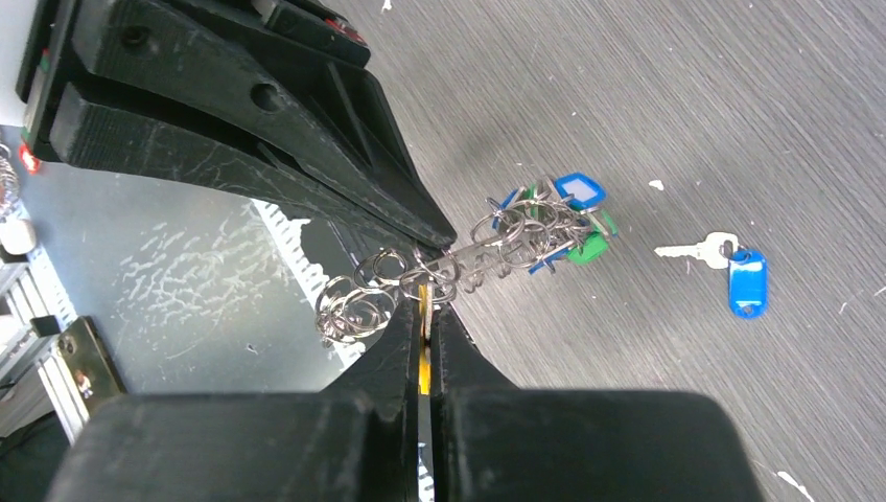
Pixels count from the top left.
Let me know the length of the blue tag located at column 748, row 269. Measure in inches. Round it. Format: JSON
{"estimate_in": 2}
